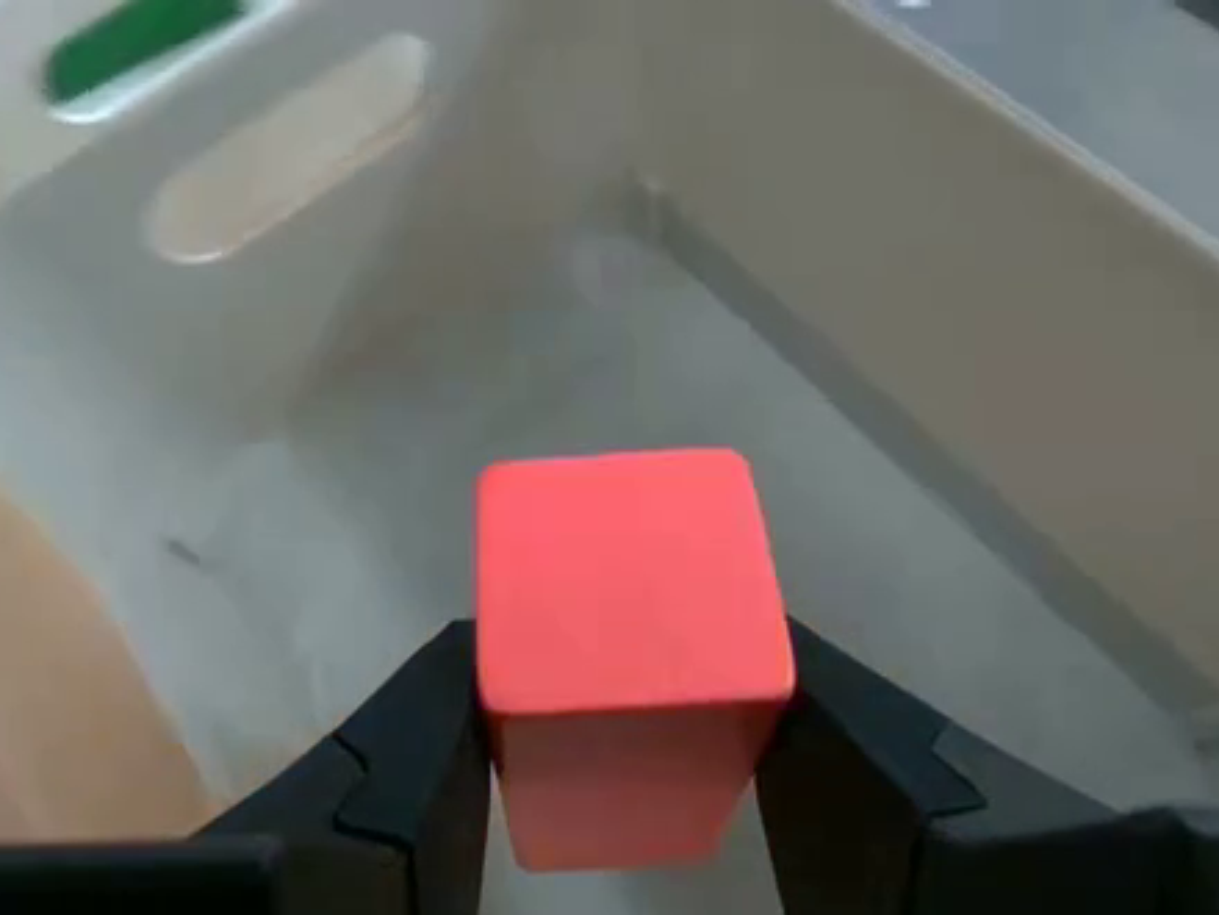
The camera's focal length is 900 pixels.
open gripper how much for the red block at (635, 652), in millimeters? About 29 millimeters
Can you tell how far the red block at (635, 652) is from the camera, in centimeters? About 9 centimeters
